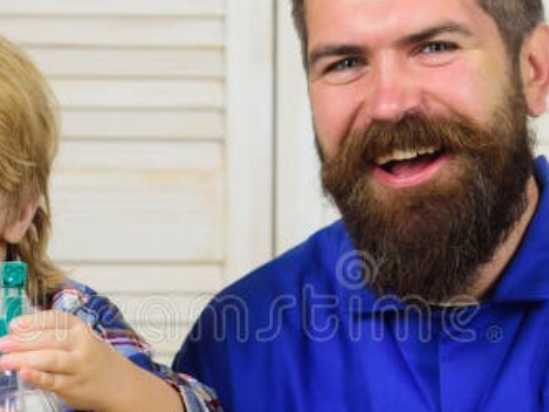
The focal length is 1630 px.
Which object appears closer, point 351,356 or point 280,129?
point 351,356

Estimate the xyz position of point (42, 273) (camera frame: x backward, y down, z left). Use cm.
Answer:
(-145, 6, 21)

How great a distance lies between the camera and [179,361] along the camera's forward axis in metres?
1.71

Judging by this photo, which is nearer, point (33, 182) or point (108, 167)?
point (33, 182)

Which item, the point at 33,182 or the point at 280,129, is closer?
the point at 33,182

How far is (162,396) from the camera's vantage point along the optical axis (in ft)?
4.12

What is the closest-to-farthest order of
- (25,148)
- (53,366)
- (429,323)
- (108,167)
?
1. (53,366)
2. (25,148)
3. (429,323)
4. (108,167)

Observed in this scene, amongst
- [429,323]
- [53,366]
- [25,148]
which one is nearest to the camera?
[53,366]

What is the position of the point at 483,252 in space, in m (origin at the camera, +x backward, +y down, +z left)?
(-1.66, 0.05, -0.21)

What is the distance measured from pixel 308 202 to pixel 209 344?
878 millimetres

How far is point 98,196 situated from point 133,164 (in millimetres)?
74

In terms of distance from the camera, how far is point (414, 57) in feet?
5.32

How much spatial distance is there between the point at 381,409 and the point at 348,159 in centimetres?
25

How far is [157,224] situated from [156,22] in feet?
1.03

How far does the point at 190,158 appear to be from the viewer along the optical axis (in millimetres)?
2557

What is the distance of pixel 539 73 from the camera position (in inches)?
69.8

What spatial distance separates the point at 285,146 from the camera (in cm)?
255

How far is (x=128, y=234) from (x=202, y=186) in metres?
0.14

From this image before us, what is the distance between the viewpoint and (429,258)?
63.4 inches

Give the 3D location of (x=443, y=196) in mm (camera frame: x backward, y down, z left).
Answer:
(-1634, -10, -169)

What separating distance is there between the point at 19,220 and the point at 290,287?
391 millimetres

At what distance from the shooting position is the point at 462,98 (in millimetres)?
1616

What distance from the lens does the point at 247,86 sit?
255cm
